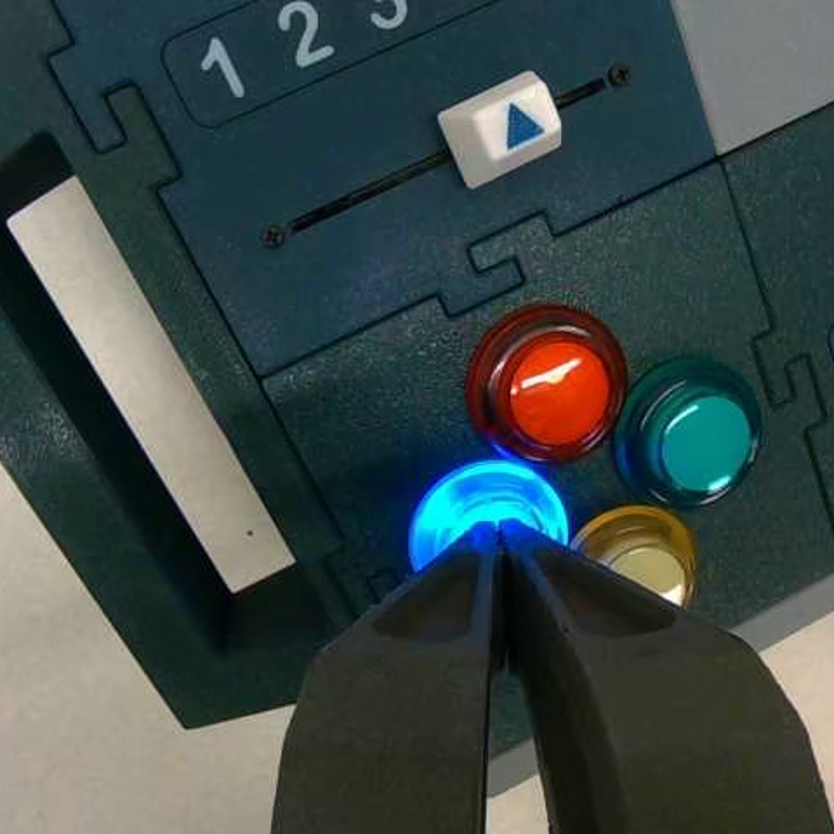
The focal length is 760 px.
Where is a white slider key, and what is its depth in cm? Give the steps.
Location: (499, 127)
Edge pixels: (452, 154), (554, 103)
Apparent span = √((554 − 452)² + (154 − 103)²) = 114 px
True span ≈ 1.9 cm
Distance = focal length × true span ÷ apparent span = 760 × 1.9 ÷ 114 = 12.7 cm
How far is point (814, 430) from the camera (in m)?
0.166
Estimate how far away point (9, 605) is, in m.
0.226
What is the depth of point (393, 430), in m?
0.146
